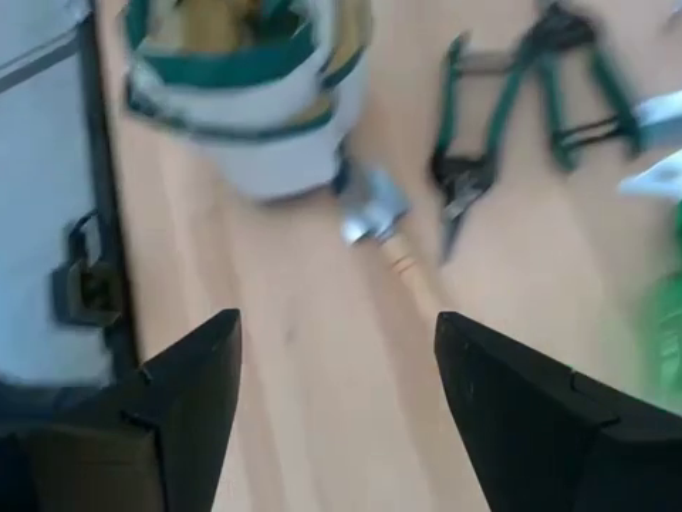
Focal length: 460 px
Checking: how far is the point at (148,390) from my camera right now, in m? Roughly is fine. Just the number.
0.06
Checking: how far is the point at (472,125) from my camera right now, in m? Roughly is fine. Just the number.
0.34
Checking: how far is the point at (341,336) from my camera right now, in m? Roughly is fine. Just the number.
0.32
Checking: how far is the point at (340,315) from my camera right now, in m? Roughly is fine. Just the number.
0.33
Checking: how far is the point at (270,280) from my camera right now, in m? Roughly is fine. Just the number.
0.35
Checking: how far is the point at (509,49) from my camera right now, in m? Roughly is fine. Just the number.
0.35
